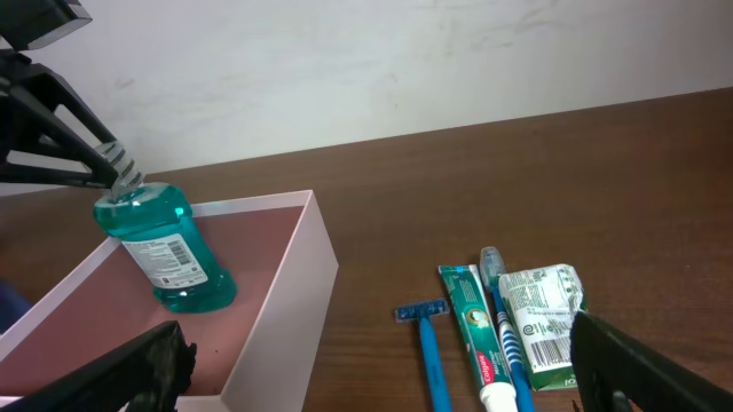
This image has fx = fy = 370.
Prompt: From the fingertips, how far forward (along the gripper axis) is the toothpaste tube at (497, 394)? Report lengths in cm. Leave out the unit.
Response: 8.1

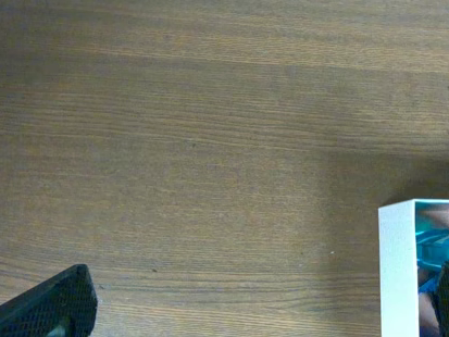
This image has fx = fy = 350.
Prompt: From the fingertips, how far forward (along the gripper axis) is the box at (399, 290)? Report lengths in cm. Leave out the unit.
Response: 15.7

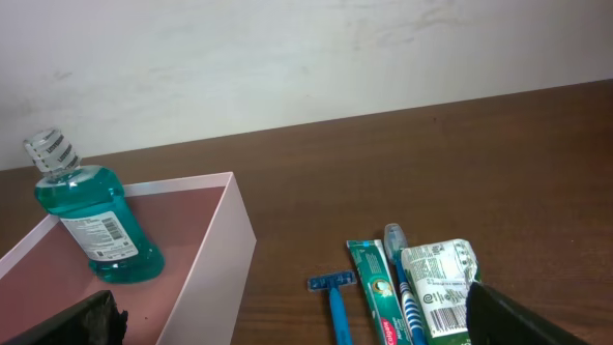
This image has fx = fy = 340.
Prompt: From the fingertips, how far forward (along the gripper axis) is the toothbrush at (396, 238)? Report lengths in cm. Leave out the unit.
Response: 18.8

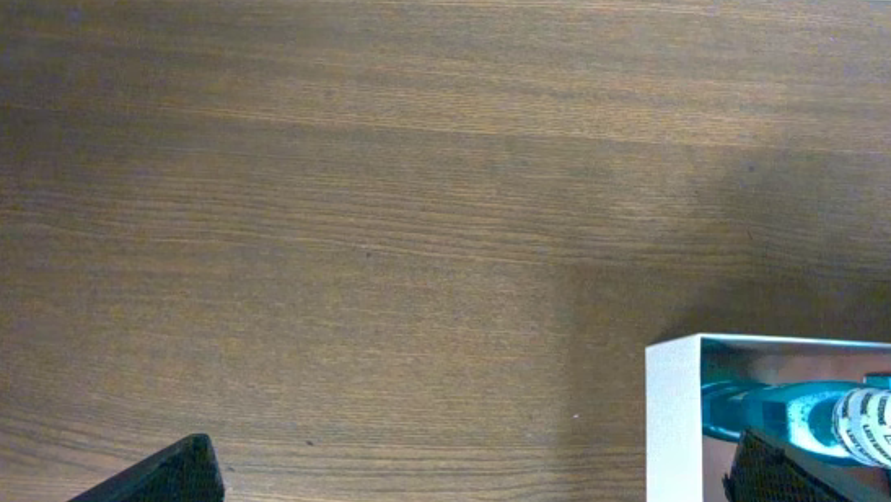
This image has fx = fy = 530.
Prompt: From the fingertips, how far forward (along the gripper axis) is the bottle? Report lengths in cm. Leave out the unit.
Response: 10.2

